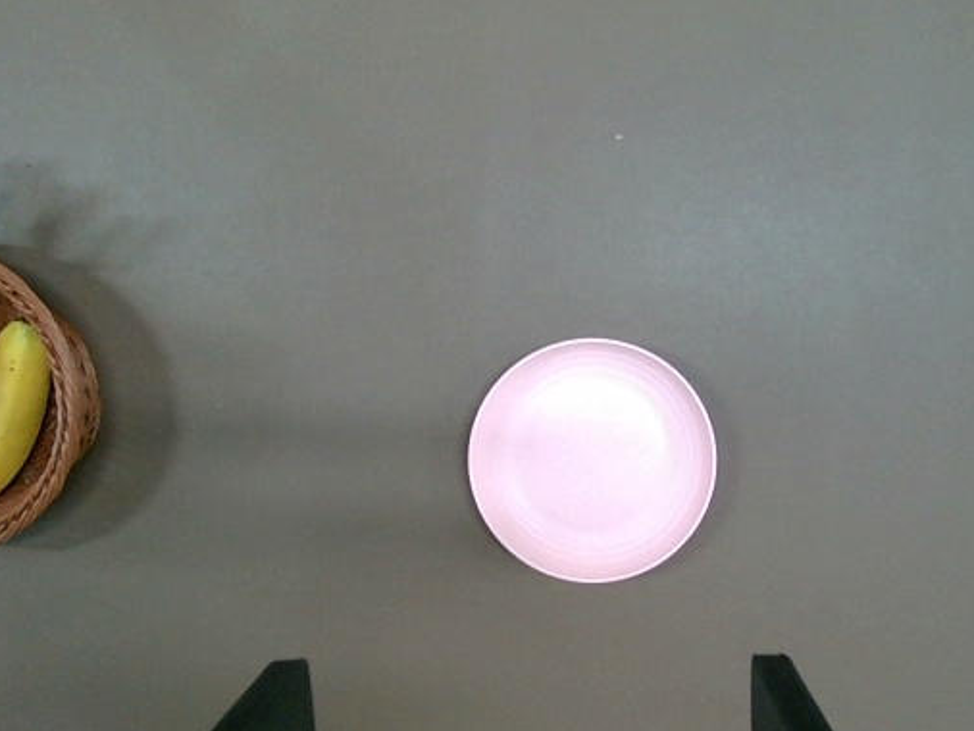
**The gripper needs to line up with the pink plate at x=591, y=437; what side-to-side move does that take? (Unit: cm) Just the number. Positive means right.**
2.3

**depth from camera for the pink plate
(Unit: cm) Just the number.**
60.2

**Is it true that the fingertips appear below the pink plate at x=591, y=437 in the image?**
yes

